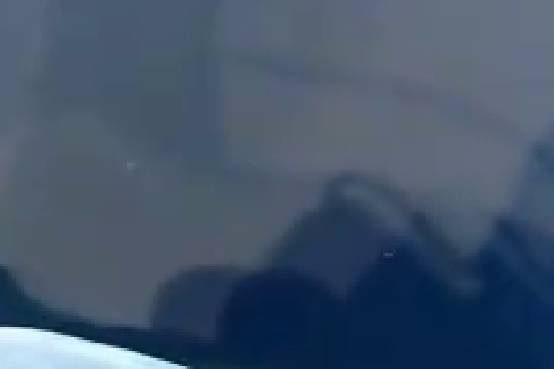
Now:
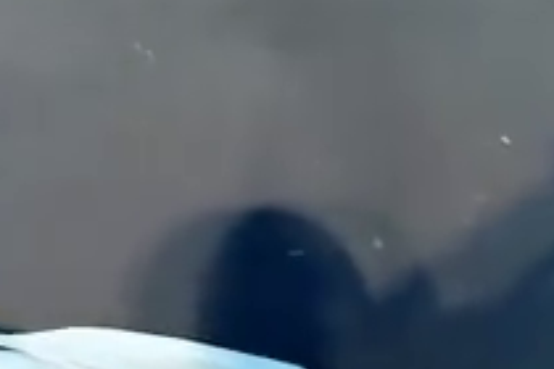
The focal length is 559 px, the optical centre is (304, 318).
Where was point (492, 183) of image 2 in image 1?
[116, 187]
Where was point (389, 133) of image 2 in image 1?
[75, 157]
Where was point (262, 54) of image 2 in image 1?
[34, 110]
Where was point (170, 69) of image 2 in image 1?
out of view
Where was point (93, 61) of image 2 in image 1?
out of view
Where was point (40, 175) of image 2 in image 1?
out of view
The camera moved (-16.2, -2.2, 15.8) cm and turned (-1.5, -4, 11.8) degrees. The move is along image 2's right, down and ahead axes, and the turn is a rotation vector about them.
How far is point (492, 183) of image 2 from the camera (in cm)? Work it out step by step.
Same point in image 1: (116, 187)
Lens distortion: too large to triangulate
Depth by eye ~ 16.1 cm
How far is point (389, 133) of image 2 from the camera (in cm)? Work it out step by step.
Same point in image 1: (75, 157)
Lens distortion: too large to triangulate
Depth by eye ~ 16.2 cm
